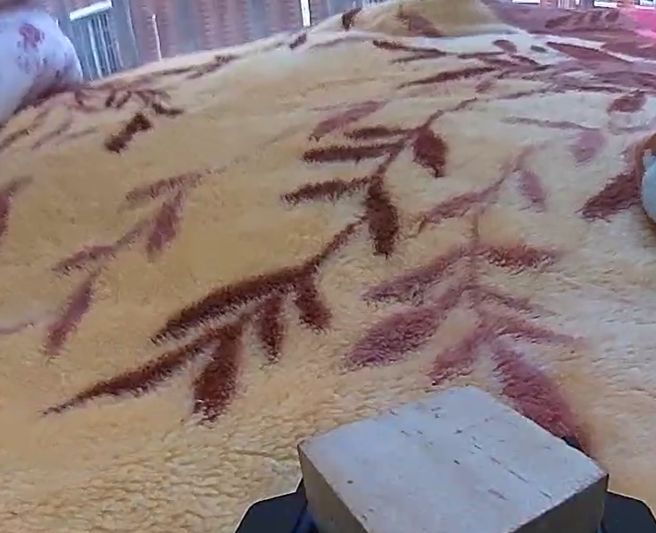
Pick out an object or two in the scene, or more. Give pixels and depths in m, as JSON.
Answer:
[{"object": "cream leaf-patterned blanket", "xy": [180, 295], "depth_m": 0.199}, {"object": "grey wooden block", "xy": [453, 528], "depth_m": 0.063}]

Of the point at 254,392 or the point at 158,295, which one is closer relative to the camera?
the point at 254,392

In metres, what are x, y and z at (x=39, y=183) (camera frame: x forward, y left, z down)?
(0.317, 0.188, -0.056)

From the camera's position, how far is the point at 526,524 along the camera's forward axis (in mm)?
62

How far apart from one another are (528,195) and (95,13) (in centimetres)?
75.7

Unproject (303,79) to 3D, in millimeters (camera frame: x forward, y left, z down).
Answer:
(407, 24, -144)

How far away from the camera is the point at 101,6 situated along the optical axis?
0.716 m

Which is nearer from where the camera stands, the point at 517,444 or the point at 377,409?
the point at 517,444

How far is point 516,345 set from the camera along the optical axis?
5.96 inches

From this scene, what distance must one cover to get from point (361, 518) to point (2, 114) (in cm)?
54.2

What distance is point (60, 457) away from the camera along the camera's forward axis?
13.6 centimetres

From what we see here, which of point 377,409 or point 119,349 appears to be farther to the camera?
point 119,349

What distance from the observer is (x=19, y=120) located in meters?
0.457

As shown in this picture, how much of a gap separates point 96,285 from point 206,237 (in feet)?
0.169

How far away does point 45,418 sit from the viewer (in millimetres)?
152

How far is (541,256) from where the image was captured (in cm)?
19.2

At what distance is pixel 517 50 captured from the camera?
416mm

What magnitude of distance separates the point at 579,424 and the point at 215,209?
0.182 m
